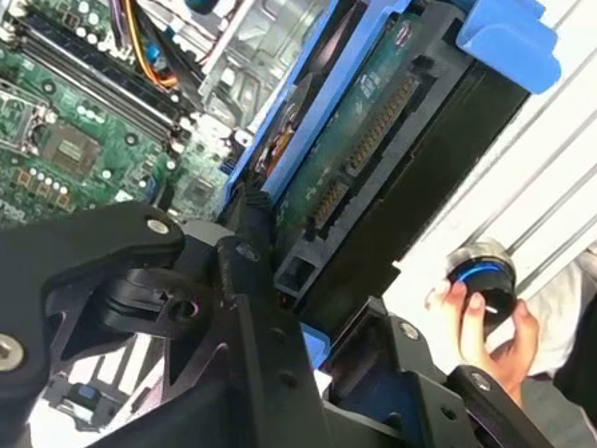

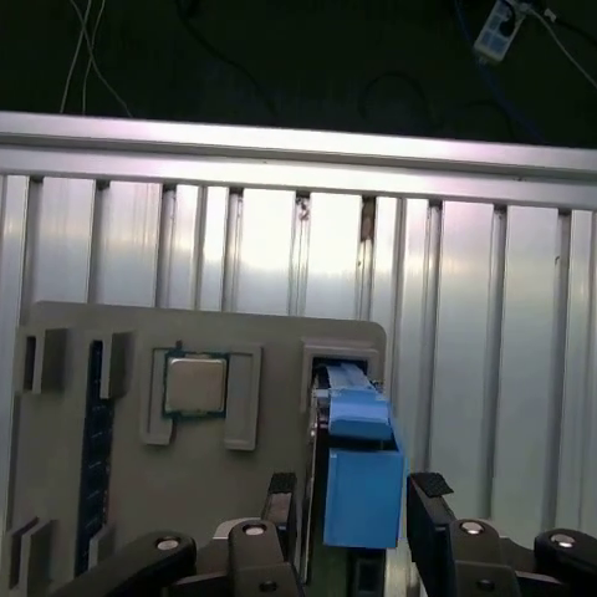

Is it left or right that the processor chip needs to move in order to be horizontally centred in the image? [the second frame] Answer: right
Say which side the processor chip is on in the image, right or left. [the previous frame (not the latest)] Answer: left
